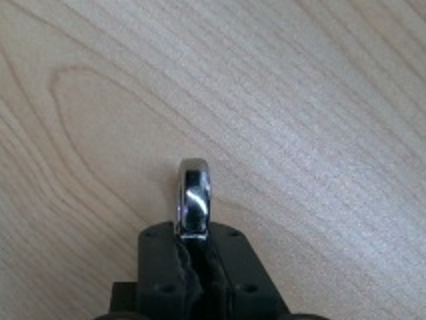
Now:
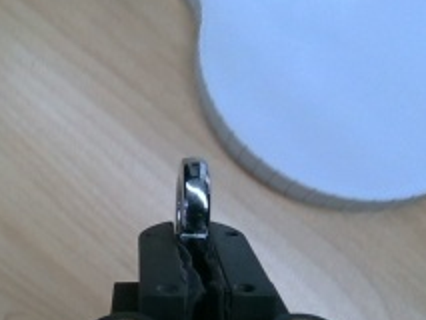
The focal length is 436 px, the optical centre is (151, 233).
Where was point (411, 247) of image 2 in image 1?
out of view
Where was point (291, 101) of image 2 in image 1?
out of view
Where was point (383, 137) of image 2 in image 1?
out of view
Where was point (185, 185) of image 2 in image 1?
moved
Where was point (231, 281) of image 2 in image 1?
on the gripper
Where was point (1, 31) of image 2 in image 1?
out of view
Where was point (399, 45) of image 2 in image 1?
out of view
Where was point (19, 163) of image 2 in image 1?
out of view
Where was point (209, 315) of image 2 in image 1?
on the gripper
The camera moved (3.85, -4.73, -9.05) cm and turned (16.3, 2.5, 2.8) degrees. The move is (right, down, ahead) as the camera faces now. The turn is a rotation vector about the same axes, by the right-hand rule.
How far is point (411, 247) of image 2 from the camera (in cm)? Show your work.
Same point in image 1: out of view, so can't triangulate
Depth ≈ 22.4 cm
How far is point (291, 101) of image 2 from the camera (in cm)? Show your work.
Same point in image 1: out of view, so can't triangulate
Depth ≈ 22.7 cm
